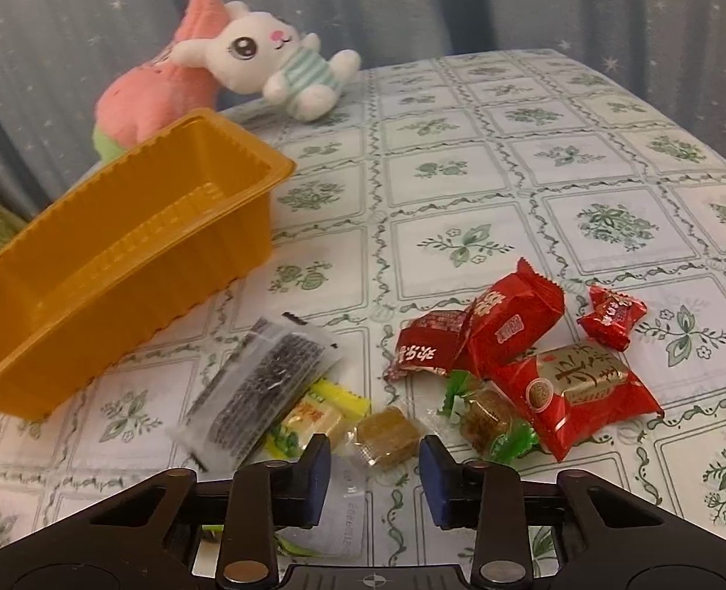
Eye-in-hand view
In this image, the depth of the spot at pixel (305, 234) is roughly 29 centimetres.
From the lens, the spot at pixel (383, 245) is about 27 centimetres away.
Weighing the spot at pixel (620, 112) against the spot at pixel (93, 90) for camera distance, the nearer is the spot at pixel (620, 112).
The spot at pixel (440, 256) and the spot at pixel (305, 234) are 10 centimetres apart.
